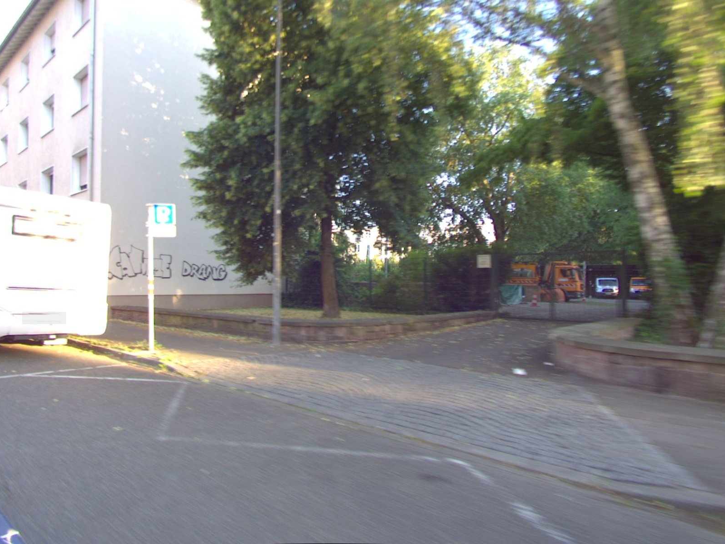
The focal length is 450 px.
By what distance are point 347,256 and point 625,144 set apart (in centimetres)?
1405

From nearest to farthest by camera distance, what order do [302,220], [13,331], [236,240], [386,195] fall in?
[13,331]
[386,195]
[302,220]
[236,240]

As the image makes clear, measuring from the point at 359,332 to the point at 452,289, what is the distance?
7.31 meters

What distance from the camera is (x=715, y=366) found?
5376mm

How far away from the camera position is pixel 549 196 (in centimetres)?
3088

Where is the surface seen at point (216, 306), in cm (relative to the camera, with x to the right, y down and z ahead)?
(-625, 143, 1901)

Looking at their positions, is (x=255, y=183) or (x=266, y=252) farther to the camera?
(x=266, y=252)

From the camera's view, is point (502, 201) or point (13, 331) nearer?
point (13, 331)

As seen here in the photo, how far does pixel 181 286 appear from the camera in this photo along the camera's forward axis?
58.0 ft

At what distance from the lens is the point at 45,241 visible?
27.9 feet

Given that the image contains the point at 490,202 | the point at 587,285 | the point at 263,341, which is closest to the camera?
the point at 263,341

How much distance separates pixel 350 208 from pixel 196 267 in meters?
8.01

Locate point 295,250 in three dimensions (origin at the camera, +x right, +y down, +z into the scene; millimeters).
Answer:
(-1955, -593, 13045)

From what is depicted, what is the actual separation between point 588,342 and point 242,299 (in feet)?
52.6

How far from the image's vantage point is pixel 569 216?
30.2 m

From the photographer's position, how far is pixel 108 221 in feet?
30.8

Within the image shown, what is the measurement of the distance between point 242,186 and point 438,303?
28.0 feet

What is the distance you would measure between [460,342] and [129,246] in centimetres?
1263

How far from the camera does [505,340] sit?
33.5ft

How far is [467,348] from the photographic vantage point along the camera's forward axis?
905cm

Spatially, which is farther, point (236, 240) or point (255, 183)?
point (236, 240)

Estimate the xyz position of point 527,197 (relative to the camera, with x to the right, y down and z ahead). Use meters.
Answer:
(10.14, -4.49, 28.71)

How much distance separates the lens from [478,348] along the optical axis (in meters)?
8.84
